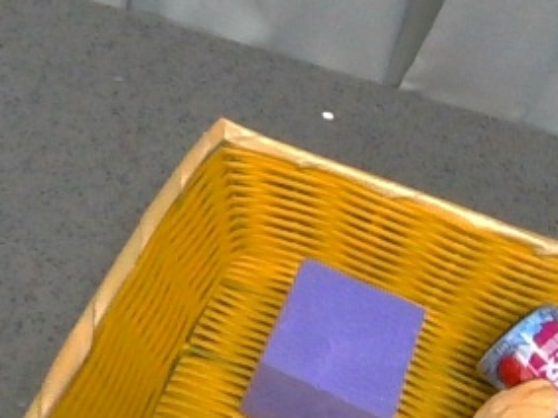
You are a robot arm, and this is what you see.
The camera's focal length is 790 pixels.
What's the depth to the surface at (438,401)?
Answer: 40 centimetres
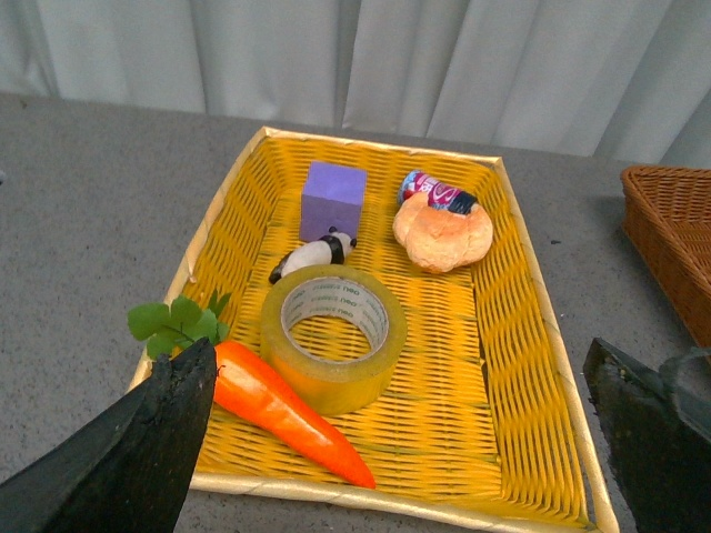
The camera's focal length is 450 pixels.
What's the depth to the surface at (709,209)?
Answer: 56 centimetres
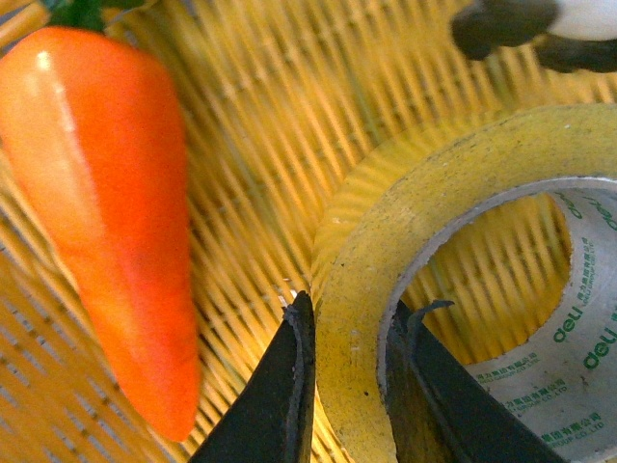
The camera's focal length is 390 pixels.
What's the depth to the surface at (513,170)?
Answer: 8 centimetres
